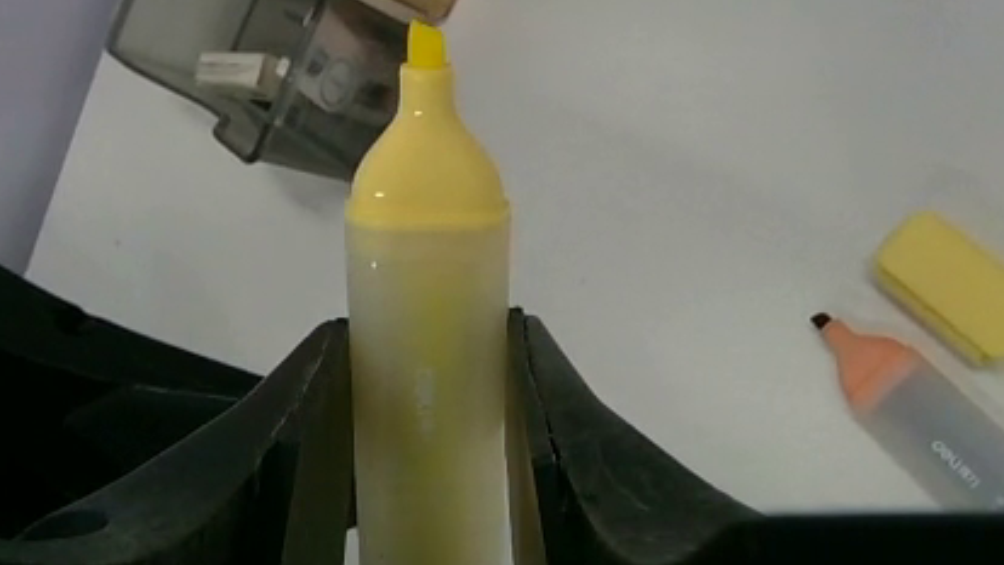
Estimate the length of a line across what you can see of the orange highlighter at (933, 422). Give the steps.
Physical size ≈ 2.4 cm
Edge pixels: (898, 461), (961, 394)
Apparent size = sqrt((961 - 898)^2 + (461 - 394)^2) = 92 px
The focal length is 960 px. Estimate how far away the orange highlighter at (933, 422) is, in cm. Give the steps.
Depth = focal length * physical size / apparent size = 960 * 2.4 / 92 = 25.0 cm
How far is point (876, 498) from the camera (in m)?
0.259
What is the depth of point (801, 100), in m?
0.297
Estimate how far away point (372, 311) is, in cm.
13.8
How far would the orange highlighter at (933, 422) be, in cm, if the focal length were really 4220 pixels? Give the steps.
Depth = focal length * physical size / apparent size = 4220 * 2.4 / 92 = 110.1 cm
